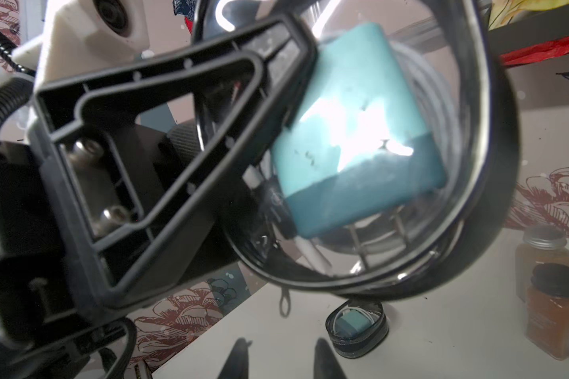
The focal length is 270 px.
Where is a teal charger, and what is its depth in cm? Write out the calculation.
Location: (354, 154)
Opposite edges: (317, 60), (376, 213)
Span in pixels = sqrt((376 - 317)^2 + (213 - 60)^2) = 164 px
True span: about 4.1 cm
Depth = focal length * true span / span in pixels = 270 * 4.1 / 164 = 6.8 cm
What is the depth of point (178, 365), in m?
0.538
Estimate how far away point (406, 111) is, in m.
0.063
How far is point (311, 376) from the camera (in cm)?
42.5
